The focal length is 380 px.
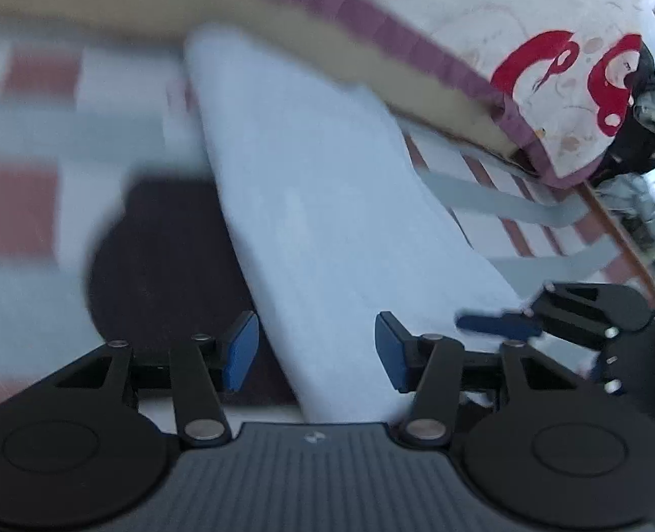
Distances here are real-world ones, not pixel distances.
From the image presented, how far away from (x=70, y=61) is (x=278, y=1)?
0.729 feet

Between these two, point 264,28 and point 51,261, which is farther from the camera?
point 264,28

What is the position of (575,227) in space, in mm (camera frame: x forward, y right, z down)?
(723, 575, -78)

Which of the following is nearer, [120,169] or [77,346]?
[77,346]

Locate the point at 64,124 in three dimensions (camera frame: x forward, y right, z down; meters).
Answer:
(0.194, -0.179, -0.093)

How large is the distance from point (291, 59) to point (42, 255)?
350 mm

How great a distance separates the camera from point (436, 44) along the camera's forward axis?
421 mm

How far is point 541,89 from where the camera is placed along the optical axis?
0.540 m

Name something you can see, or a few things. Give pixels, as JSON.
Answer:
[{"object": "folded light blue towel", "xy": [318, 203]}]

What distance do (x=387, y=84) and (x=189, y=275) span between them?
1.293 feet

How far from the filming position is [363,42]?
0.396 m

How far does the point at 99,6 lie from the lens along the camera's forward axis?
245 millimetres

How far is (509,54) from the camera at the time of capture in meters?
0.458

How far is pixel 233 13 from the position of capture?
12.45 inches

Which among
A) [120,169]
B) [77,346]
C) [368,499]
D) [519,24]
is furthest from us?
[519,24]

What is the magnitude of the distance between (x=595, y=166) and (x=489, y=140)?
0.301 metres

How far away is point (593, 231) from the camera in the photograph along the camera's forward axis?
2.292 feet

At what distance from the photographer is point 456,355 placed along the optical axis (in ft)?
0.303
